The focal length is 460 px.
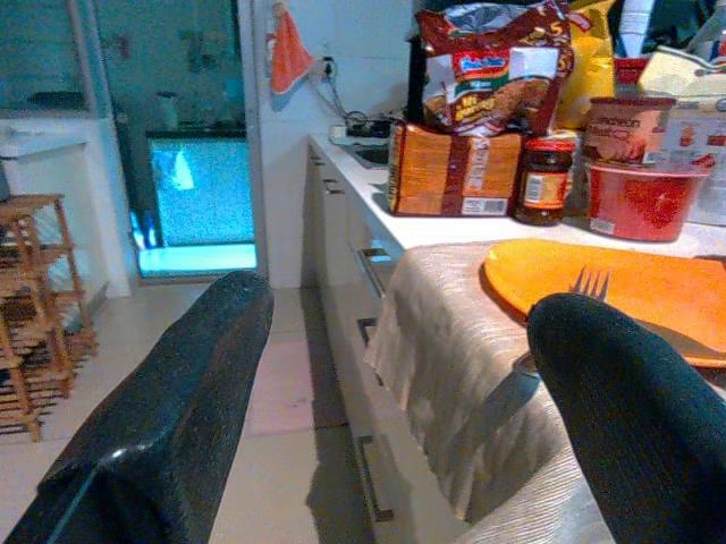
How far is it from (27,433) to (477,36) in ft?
4.751

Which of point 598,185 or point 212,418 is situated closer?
point 212,418

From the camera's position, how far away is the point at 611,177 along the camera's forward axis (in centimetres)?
55.7

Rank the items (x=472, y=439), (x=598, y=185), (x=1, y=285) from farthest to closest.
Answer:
1. (x=1, y=285)
2. (x=598, y=185)
3. (x=472, y=439)

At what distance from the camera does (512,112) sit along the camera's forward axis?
24.53 inches

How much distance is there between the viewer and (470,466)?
0.313 m

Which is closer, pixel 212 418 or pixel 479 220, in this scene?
pixel 212 418

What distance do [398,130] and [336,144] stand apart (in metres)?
0.915

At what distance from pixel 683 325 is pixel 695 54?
0.509 metres

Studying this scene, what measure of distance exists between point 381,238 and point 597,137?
32.0 centimetres

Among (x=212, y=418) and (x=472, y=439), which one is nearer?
(x=212, y=418)

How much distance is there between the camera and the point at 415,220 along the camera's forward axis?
64.7 cm

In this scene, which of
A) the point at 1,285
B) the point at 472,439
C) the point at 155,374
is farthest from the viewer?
the point at 1,285

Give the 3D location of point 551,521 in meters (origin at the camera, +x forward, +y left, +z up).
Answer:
(0.219, -0.089, -0.120)

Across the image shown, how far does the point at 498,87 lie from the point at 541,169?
12.2cm

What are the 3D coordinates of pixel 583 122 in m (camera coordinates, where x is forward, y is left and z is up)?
(0.659, -0.312, 0.214)

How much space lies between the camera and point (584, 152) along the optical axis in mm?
639

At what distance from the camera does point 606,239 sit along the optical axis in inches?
22.83

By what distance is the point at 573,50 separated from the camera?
0.607 meters

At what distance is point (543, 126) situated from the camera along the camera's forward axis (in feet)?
2.082

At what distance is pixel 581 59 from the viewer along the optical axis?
626 millimetres

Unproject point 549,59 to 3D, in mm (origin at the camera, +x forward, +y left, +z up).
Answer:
(587, -235, 272)

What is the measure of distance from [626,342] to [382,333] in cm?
45.9
